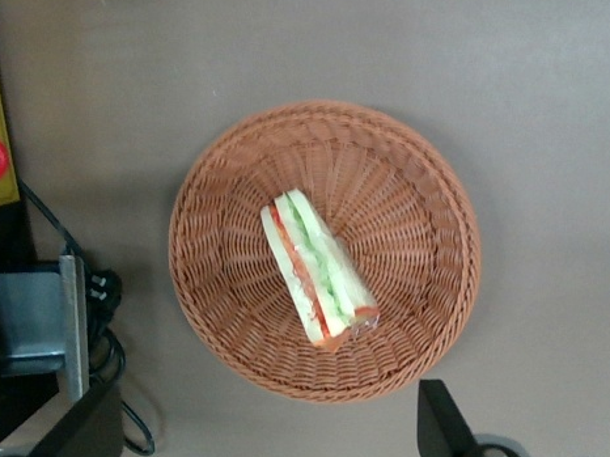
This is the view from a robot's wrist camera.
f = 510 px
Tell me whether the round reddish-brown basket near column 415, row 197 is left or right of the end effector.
right
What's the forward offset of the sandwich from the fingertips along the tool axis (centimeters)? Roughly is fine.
27
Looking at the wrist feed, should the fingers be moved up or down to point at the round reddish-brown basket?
up
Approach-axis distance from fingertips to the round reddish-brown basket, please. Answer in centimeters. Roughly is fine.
33
